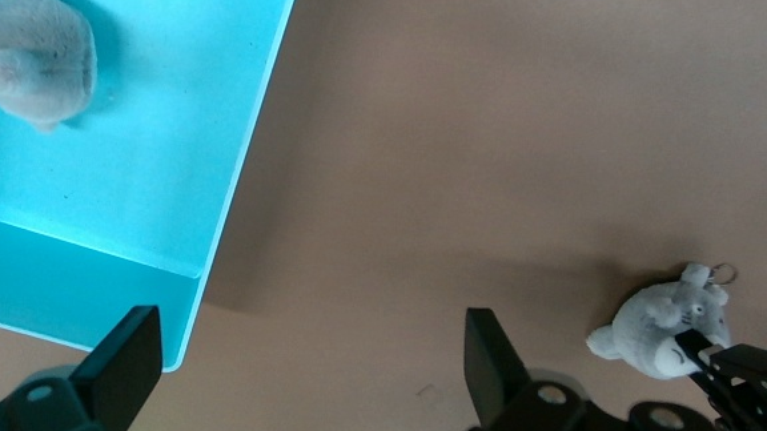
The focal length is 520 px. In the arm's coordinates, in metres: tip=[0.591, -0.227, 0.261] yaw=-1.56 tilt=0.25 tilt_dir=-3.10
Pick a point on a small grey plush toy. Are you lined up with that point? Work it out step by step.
Small grey plush toy: at (25, 56)
Going straight down, the gripper lands at: (329, 111)
Gap right in the picture ≈ -0.182 m
Gap up in the picture ≈ 0.062 m
Picture right, in the arm's axes = (cos(yaw), sin(yaw)) = (cos(-1.56), sin(-1.56)) = (0.011, -1.000)
Picture up, in the arm's axes = (-sin(yaw), cos(yaw)) = (1.000, 0.011)
Move = gap right × picture right + gap up × picture up = -0.182 × (0.011, -1.000) + 0.062 × (1.000, 0.011) = (0.060, 0.183) m
Target = tip + move = (0.591, -0.227) + (0.060, 0.183) = (0.651, -0.044) m
Distance to move = √(0.060² + 0.183²) = 0.193 m
Lined up (within 0.02 m)? 0.193 ≥ 0.02, so no
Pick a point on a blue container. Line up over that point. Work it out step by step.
Blue container: at (49, 233)
Going straight down, the gripper lands at: (329, 111)
Gap right in the picture ≈ -0.251 m
Gap up in the picture ≈ -0.110 m
Picture right, in the arm's axes = (cos(yaw), sin(yaw)) = (cos(-1.56), sin(-1.56)) = (0.011, -1.000)
Picture up, in the arm's axes = (-sin(yaw), cos(yaw)) = (1.000, 0.011)
Move = gap right × picture right + gap up × picture up = -0.251 × (0.011, -1.000) + (-0.110) × (1.000, 0.011) = (-0.113, 0.250) m
Target = tip + move = (0.591, -0.227) + (-0.113, 0.250) = (0.478, 0.023) m
Distance to move = √((-0.113)² + 0.250²) = 0.274 m
Lined up to begin with (within 0.02 m)? 0.274 ≥ 0.02, so no
